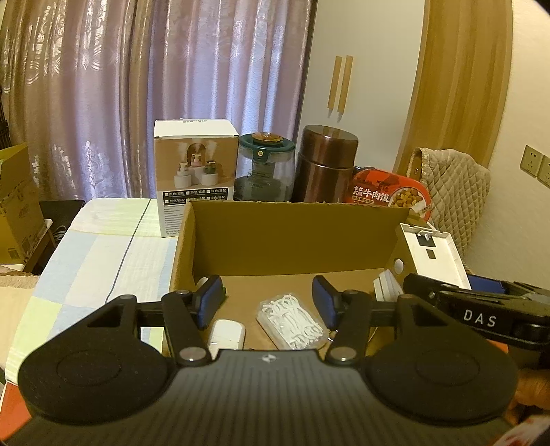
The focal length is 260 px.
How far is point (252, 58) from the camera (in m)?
1.06
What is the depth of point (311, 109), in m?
1.11
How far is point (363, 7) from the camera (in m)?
0.61
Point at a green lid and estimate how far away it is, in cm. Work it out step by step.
Location: (262, 144)
Edges: (244, 147), (295, 147)
Apparent size = 295 − 244 = 51 px
Real size ≈ 8.9 cm
Depth = focal length × real size / apparent size = 260 × 8.9 / 51 = 45.4 cm
